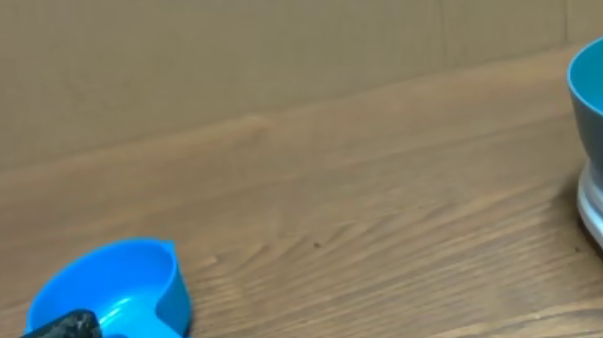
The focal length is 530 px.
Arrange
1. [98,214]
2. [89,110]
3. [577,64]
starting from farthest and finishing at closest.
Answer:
[89,110], [98,214], [577,64]

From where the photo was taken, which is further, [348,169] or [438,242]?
[348,169]

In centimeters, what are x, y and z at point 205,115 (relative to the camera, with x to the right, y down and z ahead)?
(-10.8, -6.2, 62.3)

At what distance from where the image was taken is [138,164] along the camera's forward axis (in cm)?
57.7

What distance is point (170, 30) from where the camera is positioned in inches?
22.68

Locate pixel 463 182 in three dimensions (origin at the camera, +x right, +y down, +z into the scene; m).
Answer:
(0.129, 0.010, 0.410)

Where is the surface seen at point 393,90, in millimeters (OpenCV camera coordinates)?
(103, -88, 586)

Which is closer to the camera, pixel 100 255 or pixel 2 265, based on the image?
pixel 100 255

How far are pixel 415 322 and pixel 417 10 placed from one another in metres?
0.38

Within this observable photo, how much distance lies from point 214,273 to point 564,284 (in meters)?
0.23

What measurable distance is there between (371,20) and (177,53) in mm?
213

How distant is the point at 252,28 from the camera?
576 millimetres

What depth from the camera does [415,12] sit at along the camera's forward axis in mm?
570

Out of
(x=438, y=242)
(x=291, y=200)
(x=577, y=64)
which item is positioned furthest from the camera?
(x=291, y=200)

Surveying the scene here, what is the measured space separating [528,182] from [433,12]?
10.24 inches

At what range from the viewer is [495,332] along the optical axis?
0.935ft

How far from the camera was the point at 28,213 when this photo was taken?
1.777 feet

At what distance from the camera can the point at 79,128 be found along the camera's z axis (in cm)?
62.8

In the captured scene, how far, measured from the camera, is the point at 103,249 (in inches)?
14.48

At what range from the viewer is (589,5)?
0.57 meters

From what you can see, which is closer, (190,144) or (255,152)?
(255,152)

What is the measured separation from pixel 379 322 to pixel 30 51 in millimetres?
475

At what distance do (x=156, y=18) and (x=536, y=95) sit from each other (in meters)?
0.40
